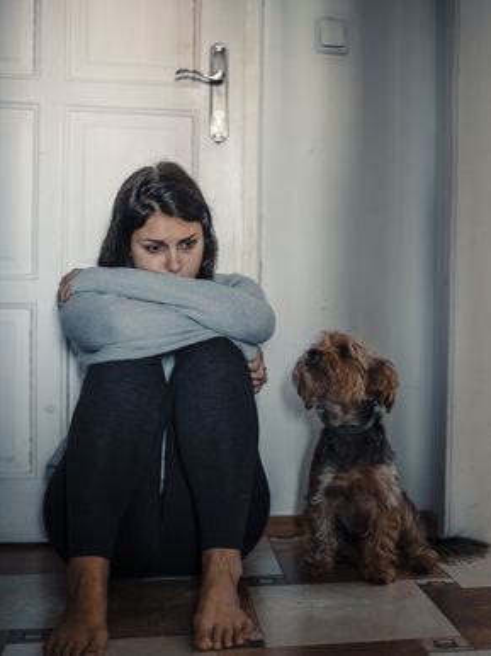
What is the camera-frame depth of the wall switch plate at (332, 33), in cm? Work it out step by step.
Edges: (332, 18), (332, 54)
True size across the view ≈ 10.8 cm
Size in pixels = 54 - 18 = 36 px
Focal length ≈ 860 px
Distance from the camera = focal length * true size / size in pixels = 860 * 10.8 / 36 = 258.0 cm
